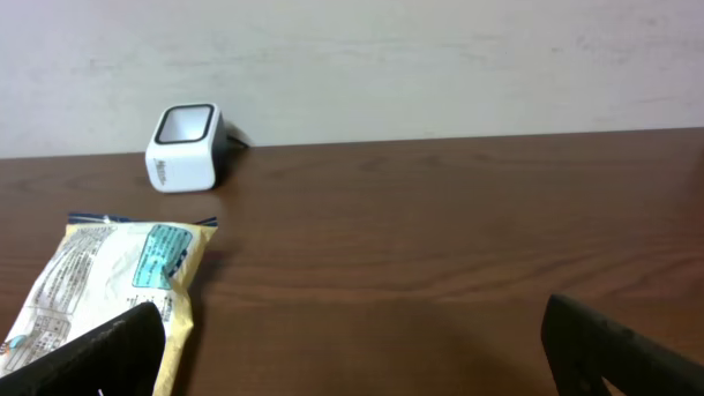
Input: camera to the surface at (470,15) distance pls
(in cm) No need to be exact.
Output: 51
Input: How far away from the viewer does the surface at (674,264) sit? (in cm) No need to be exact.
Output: 34
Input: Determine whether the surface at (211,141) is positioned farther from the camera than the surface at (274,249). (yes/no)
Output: yes
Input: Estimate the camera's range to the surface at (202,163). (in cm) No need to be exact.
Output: 48
